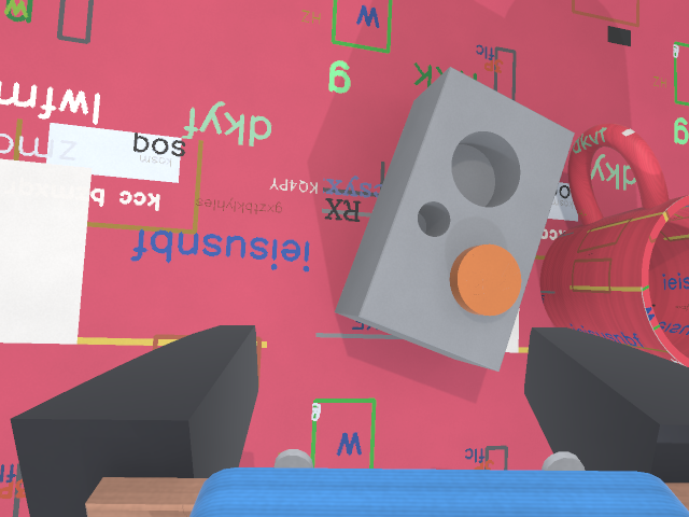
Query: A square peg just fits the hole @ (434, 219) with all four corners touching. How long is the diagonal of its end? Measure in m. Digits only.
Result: 0.014
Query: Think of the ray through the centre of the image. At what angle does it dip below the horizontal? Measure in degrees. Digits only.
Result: 75
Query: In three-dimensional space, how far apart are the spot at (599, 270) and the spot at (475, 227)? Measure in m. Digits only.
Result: 0.057
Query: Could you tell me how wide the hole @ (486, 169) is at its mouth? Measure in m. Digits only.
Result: 0.031
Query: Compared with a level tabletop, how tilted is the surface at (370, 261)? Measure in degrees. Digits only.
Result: 90
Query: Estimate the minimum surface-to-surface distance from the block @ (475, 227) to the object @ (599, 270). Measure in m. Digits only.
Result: 0.007
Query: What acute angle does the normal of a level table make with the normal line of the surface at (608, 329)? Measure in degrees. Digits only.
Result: 86
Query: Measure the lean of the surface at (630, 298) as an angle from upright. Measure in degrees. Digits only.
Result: 3
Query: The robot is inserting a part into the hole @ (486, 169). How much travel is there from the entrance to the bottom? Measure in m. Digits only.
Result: 0.019
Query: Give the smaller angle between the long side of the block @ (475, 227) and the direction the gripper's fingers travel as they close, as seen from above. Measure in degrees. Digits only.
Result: 69
